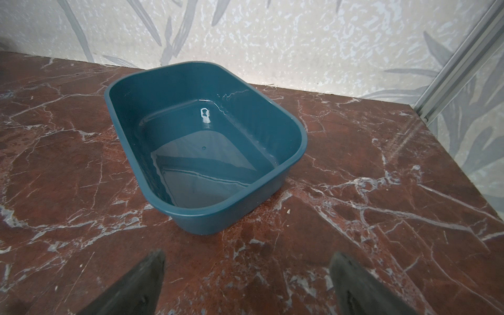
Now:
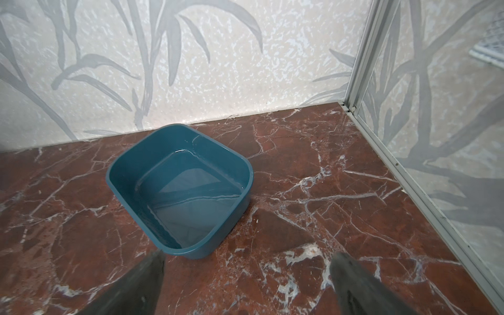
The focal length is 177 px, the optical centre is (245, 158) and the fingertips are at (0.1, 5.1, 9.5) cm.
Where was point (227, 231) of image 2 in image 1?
[245, 211]
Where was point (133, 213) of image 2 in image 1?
[128, 149]
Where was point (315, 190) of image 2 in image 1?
[377, 197]
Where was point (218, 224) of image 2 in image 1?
[235, 196]
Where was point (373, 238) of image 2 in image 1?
[471, 295]
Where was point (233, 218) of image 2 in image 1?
[257, 196]
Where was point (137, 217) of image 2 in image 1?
[132, 154]
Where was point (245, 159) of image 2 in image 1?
[298, 122]
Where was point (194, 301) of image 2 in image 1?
[175, 295]
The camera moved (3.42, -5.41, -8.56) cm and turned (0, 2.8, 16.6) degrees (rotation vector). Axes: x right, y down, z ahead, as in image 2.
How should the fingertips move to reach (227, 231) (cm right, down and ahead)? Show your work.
Same point in image 1: (245, 211)
Lens distortion: small
With the camera's turn undone = (245, 211) rotated by (0, -2.8, -16.6) degrees = (252, 210)
Parallax in x = 252 - 227 = 25 px
Pixels from centre = 252 - 245 = 7 px
Depth = (focal length * move right - pixels from centre * move ahead) / parallax = (177 * 3.42 - 7 * (-8.56)) / 25 = (605.34 - (-59.92)) / 25 = 665.26 / 25 = 26.6 cm
Right of the camera ~ -2.7 cm
Down from the camera ~ 10.2 cm
Offset = (right, down, depth) - fingertips = (-2.7, 10.2, 26.6) - (0.1, 5.1, 9.5) = (-2.8, 5.1, 17.1) cm
Would closing now pinch that exact spot? no
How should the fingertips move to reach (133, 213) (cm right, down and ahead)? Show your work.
Same point in image 1: (128, 149)
Lens distortion: small, but non-square pixels can throw off triangulation
Depth ~ 24.7 cm
Right of the camera ~ -15.6 cm
Down from the camera ~ 7.2 cm
Offset = (right, down, depth) - fingertips = (-15.6, 7.2, 24.7) - (0.1, 5.1, 9.5) = (-15.7, 2.1, 15.2) cm
Would closing now pinch that exact spot? no
